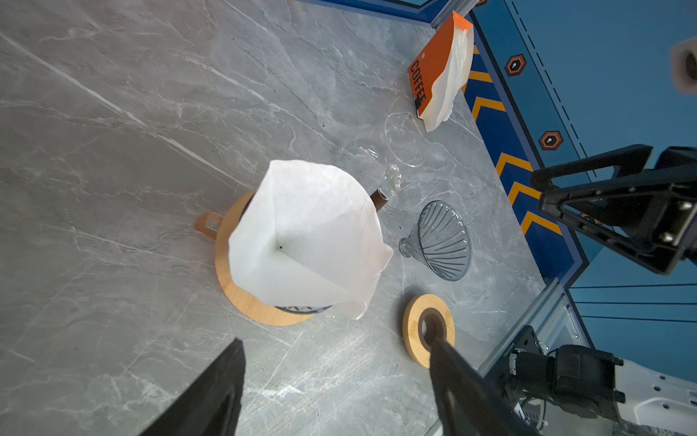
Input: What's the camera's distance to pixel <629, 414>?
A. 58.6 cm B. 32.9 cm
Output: B. 32.9 cm
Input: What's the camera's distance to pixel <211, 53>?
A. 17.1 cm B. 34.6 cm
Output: B. 34.6 cm
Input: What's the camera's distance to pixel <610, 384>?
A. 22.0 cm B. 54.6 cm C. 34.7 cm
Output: C. 34.7 cm
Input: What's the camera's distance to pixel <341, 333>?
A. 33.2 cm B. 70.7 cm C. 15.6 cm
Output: A. 33.2 cm
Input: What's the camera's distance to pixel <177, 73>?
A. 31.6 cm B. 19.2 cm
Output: A. 31.6 cm
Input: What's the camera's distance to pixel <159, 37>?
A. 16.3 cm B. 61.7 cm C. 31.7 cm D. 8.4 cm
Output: C. 31.7 cm
